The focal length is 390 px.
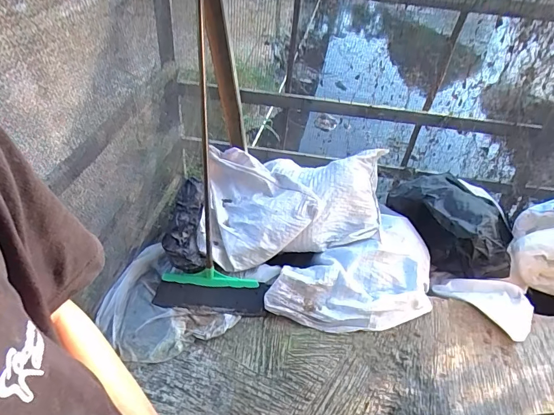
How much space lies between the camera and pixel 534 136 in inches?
81.70

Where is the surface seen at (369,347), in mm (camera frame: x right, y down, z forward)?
(310, 470, 1317)

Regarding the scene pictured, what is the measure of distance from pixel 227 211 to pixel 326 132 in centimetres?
103.0

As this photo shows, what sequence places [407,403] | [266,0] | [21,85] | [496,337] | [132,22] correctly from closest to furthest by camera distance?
1. [21,85]
2. [132,22]
3. [407,403]
4. [496,337]
5. [266,0]

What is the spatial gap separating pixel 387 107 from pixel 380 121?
91 millimetres

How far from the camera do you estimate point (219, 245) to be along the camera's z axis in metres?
1.48

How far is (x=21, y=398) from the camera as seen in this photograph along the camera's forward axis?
9.08 inches

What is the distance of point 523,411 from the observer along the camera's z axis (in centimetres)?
117.2

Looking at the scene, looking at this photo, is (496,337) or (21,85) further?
(496,337)

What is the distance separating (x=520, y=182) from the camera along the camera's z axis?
2.06 m

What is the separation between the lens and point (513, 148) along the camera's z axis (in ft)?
7.01

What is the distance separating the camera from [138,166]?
1.05 metres

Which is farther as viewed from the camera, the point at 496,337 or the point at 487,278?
the point at 487,278

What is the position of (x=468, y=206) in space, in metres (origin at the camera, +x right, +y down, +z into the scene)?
(0.777, -0.003, 1.590)

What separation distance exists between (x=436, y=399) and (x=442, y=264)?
604 millimetres

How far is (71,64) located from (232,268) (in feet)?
3.00

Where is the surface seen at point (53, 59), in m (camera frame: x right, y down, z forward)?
(-0.376, -0.249, 0.662)

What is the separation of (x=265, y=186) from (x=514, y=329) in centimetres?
103.5

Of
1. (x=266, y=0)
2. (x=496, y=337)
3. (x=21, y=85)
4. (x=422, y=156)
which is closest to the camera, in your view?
(x=21, y=85)

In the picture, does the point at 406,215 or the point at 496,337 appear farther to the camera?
the point at 406,215

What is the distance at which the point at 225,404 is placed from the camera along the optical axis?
123.0 cm

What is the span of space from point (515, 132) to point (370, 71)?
2.875ft

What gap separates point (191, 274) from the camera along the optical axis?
1.43 metres
